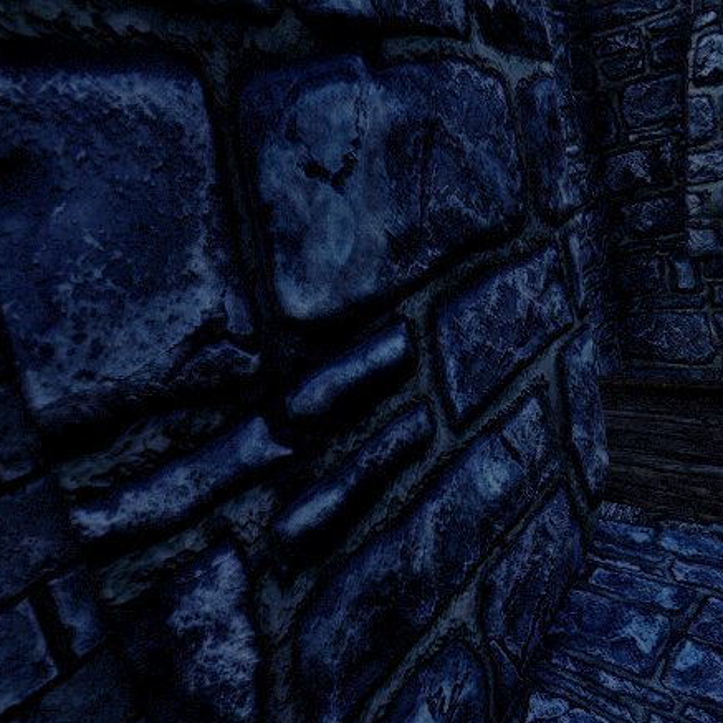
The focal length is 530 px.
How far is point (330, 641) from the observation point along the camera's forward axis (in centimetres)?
121

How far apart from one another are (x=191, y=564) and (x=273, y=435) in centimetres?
27

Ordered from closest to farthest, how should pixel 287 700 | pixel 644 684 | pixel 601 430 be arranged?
pixel 287 700 < pixel 644 684 < pixel 601 430

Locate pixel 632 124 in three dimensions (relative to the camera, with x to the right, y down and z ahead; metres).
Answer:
(3.71, -3.26, 7.00)

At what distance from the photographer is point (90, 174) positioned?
2.57 feet

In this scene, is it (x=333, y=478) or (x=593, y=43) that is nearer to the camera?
(x=333, y=478)

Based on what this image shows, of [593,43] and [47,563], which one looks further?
[593,43]

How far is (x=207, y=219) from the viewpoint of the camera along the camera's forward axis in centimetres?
94

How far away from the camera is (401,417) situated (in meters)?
1.38

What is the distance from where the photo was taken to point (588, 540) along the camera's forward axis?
8.08 feet

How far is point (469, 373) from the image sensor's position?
1.64 m

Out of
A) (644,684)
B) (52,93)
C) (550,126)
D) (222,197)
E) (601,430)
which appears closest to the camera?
(52,93)

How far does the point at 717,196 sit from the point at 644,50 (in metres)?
2.12

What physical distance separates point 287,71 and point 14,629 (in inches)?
42.4

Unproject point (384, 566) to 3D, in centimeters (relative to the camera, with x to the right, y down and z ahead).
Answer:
(6, 49, 134)

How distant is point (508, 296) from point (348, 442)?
2.99 feet

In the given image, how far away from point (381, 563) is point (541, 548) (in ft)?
3.20

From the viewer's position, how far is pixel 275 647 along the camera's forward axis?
1.09 meters

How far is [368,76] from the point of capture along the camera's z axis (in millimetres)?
1256

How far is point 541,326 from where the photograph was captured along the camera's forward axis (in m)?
2.05

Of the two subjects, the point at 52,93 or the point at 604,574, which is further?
the point at 604,574

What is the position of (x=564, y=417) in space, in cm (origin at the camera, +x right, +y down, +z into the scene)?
(84, 22, 223)

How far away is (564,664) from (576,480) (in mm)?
690
